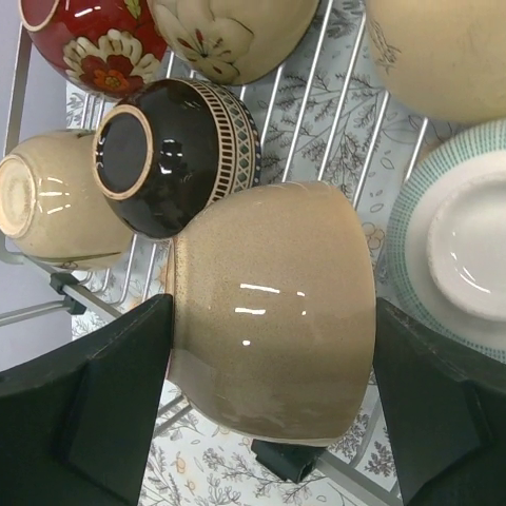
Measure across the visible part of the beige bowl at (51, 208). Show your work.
Physical size ≈ 9.7 cm
Edge pixels: (29, 139), (81, 268)
Size in pixels = √((81 - 29)² + (268 - 139)²) = 139 px
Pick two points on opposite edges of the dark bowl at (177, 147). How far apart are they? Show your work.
Physical size ≈ 9.7 cm
Edge pixels: (104, 195), (245, 107)
Size in pixels = √((245 - 104)² + (195 - 107)²) = 166 px
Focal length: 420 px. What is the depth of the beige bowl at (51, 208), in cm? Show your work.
Depth = focal length × physical size / size in pixels = 420 × 9.7 / 139 = 29.3 cm
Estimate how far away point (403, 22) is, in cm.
15.4
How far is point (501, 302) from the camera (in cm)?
13.2
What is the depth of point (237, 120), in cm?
23.9
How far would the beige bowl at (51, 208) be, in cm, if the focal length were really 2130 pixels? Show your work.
Depth = focal length × physical size / size in pixels = 2130 × 9.7 / 139 = 148.6 cm
